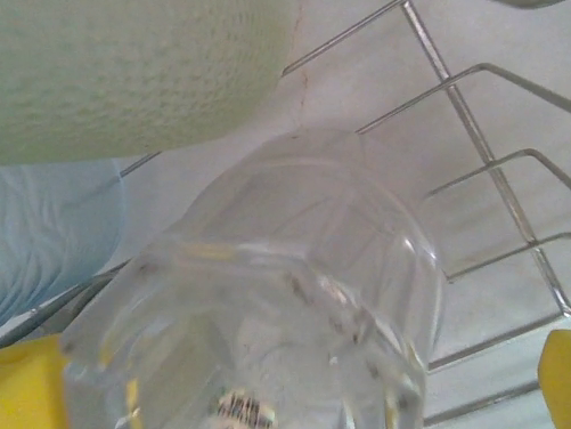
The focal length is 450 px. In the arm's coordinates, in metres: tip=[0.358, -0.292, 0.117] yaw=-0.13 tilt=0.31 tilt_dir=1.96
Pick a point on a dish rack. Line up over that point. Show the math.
Dish rack: at (459, 108)
Where the gripper would land: (313, 355)
Error right in the picture ≈ 0.041 m
Error up in the picture ≈ 0.050 m
Picture right, in the arm's axes = (cos(yaw), sin(yaw)) = (cos(-0.13), sin(-0.13)) = (0.992, -0.130)
Picture up, in the arm's axes = (-sin(yaw), cos(yaw)) = (0.130, 0.992)
Move = error right × picture right + error up × picture up = 0.041 × (0.992, -0.130) + 0.050 × (0.130, 0.992) = (0.047, 0.044) m
Goal = tip + move = (0.358, -0.292) + (0.047, 0.044) = (0.405, -0.248) m
Length of the move = √(0.047² + 0.044²) = 0.064 m
Lined up to begin with (within 0.02 m)? 0.064 ≥ 0.02, so no
